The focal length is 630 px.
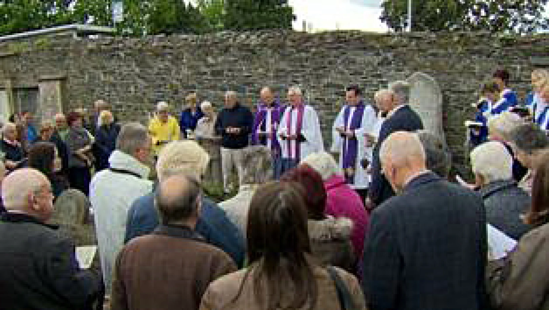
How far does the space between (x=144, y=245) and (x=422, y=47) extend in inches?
373

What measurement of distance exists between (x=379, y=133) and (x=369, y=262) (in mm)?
3563

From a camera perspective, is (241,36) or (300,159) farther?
(241,36)

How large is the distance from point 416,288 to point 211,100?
1161cm

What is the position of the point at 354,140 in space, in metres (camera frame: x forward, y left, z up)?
(8.85, -1.13, 0.20)

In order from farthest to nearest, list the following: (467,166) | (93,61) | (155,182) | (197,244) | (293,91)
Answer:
(93,61), (467,166), (293,91), (155,182), (197,244)

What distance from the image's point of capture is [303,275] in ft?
7.34

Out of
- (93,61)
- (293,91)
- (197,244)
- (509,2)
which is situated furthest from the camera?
(509,2)

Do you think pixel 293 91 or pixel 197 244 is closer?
pixel 197 244

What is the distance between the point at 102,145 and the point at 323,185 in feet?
24.0

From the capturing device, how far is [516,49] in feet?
34.7

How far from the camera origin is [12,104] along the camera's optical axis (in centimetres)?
1838

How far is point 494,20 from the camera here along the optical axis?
31.4m

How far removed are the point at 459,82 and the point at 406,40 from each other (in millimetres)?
1254

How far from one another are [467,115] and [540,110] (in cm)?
424

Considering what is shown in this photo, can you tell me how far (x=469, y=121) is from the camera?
10.1m

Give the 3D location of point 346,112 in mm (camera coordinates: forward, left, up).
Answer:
(9000, -1032, 611)

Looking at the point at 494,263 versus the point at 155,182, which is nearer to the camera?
the point at 494,263

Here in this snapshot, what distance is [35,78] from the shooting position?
17.8 meters

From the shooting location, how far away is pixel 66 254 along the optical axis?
3102mm

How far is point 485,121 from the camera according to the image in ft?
27.0

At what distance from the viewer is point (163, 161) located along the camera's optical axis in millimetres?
3648

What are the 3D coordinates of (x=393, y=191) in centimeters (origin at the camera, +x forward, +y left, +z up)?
(547, -104, -32)
